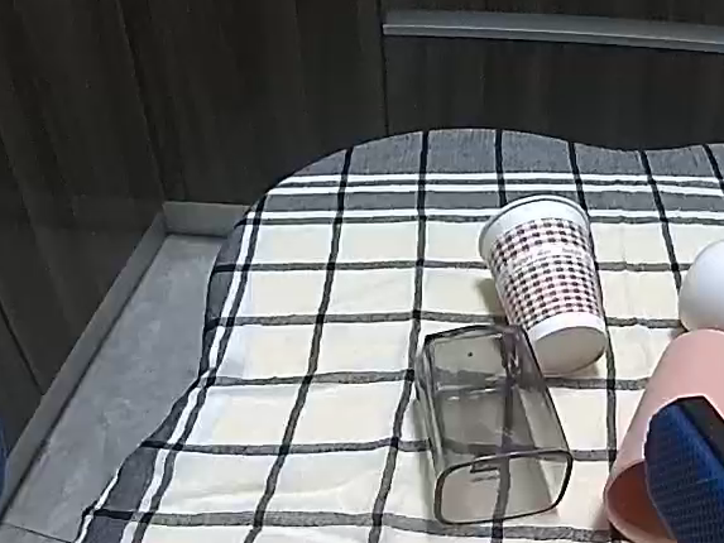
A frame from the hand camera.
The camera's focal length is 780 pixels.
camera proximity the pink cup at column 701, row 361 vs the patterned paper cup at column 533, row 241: the pink cup
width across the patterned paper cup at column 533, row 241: 0.060 meters
